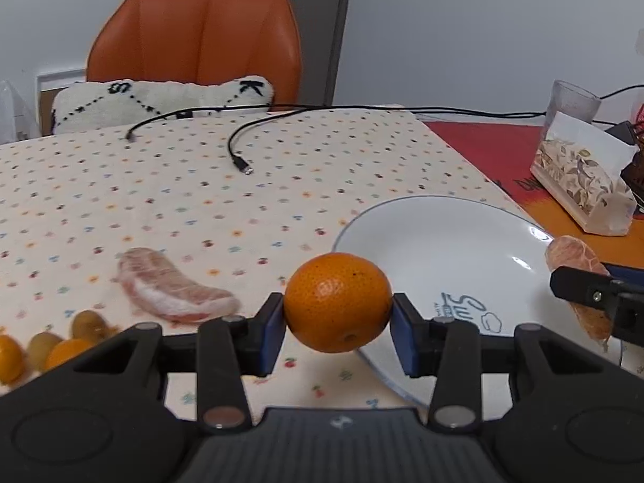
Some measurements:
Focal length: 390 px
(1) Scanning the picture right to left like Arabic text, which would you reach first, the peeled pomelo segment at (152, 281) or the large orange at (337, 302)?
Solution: the large orange
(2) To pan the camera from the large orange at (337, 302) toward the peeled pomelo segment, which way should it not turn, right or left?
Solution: right
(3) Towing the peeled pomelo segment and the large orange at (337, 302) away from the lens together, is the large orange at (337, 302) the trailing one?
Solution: yes
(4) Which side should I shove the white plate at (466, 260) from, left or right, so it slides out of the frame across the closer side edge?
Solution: left
